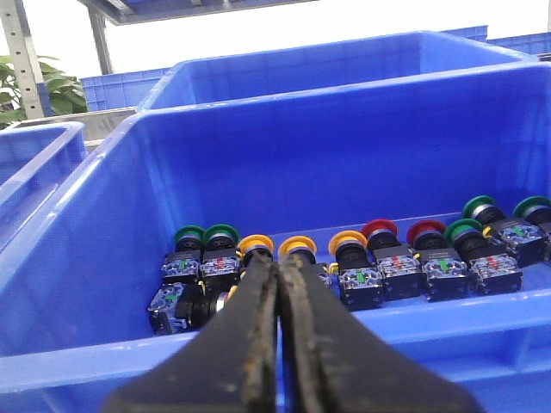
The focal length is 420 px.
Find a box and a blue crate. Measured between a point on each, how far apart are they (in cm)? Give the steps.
Box: pixel (50, 159), depth ≈ 33.9 cm
Blue crate: pixel (228, 77), depth ≈ 72.7 cm
Difference across the image ≈ 19.3 cm
Depth difference = 72.7 − 33.9 = 38.8 cm
Straight-line distance = √(difference across the image² + depth difference²) = √(19.3² + 38.8²) = 43.3 cm
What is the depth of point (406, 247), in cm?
39.8
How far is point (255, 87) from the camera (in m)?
0.736
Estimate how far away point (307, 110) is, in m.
0.422
